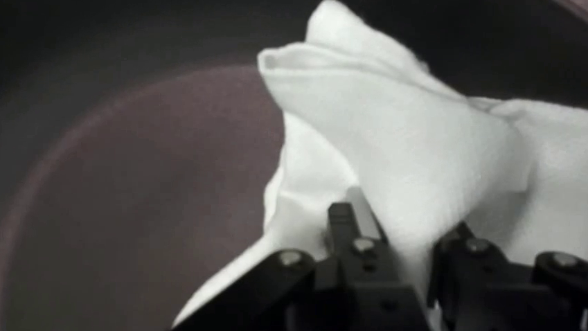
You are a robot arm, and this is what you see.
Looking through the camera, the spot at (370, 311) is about 10 cm away.
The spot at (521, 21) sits 14 cm from the camera.
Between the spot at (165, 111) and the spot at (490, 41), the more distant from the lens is the spot at (165, 111).
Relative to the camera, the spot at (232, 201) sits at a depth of 20 cm.
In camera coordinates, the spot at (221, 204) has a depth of 20 cm.
